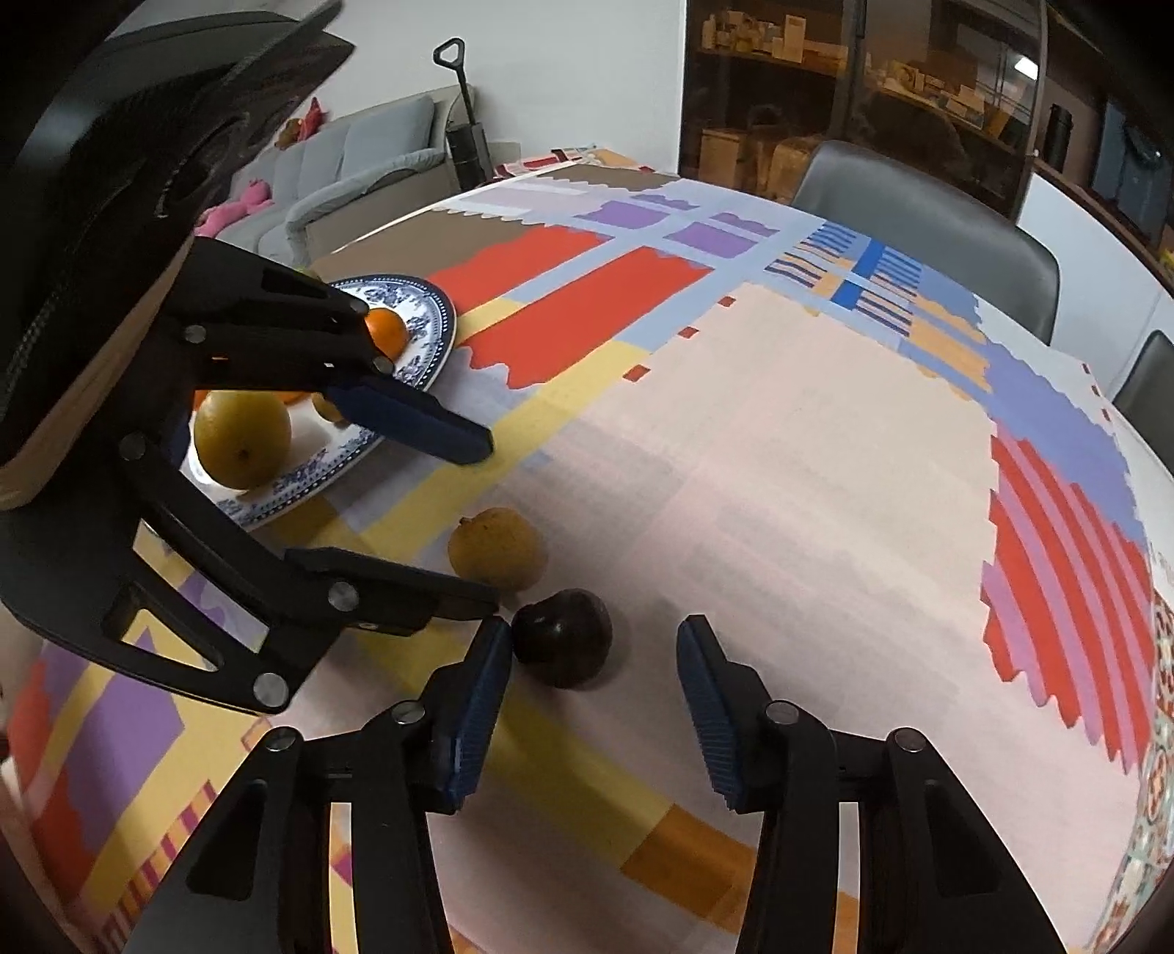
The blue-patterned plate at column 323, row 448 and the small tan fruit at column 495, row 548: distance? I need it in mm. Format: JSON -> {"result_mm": 105}
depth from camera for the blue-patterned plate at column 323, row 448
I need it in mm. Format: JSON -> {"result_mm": 170}
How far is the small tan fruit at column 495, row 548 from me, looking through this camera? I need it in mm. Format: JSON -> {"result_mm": 127}
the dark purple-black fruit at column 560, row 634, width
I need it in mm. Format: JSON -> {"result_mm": 27}
